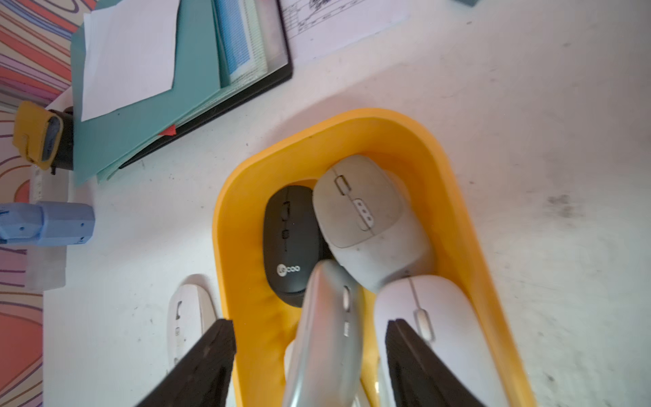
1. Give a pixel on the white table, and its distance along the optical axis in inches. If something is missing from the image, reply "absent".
<529, 140>, 6 inches
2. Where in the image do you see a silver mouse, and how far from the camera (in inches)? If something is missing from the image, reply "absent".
<327, 352>, 6 inches
